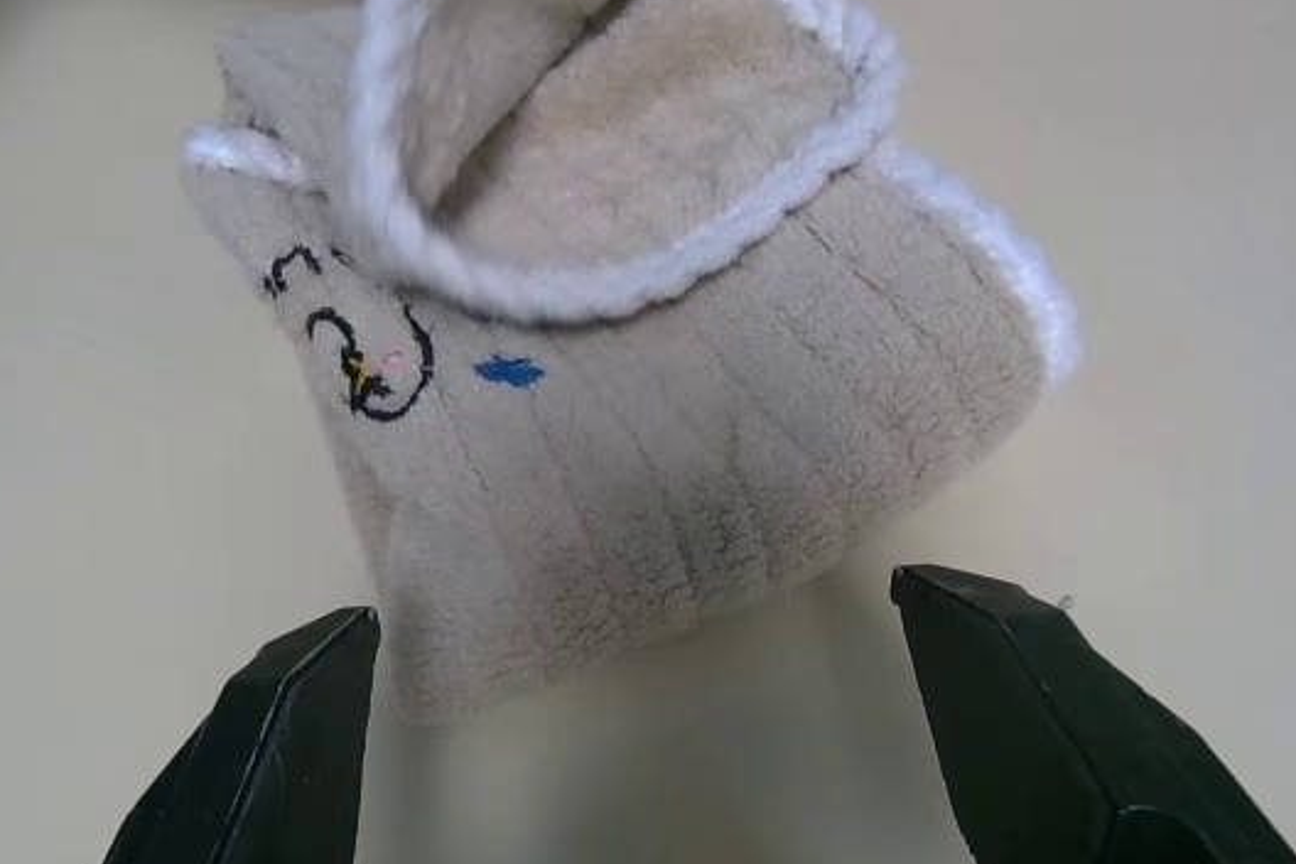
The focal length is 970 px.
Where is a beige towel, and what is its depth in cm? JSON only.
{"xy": [651, 379], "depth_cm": 17.2}
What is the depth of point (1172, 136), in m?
0.219
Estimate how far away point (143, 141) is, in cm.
23.1
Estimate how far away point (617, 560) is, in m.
0.162
